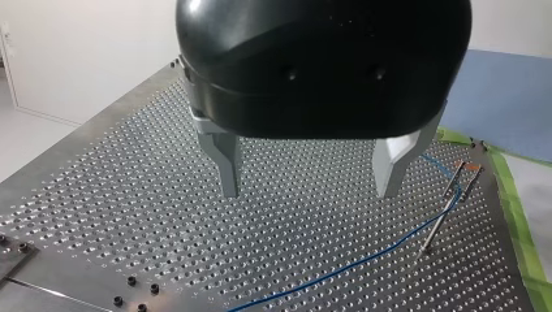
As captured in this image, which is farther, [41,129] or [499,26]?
[41,129]

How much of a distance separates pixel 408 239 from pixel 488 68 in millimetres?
874

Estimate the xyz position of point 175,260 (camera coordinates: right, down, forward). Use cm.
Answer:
(-13.8, 12.1, 52.0)

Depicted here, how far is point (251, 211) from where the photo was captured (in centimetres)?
62.4

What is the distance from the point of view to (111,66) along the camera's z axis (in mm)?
1632

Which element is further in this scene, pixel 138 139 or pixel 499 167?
pixel 499 167

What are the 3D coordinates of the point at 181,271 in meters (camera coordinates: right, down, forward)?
(-0.127, 0.132, 0.509)

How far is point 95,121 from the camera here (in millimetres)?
745

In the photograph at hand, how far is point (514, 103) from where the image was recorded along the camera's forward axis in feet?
3.710

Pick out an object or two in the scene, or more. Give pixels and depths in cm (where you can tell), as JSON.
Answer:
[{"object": "green tape", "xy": [514, 195], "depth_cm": 80.7}, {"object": "post", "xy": [441, 217]}]

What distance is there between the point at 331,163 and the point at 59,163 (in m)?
0.477

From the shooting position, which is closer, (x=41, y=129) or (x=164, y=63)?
(x=164, y=63)

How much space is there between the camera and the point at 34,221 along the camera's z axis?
529mm

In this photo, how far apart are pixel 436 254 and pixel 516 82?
837mm

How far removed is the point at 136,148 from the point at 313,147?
0.343m

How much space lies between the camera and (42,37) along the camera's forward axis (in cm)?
163.1

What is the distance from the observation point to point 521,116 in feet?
3.587

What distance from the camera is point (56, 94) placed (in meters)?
1.773
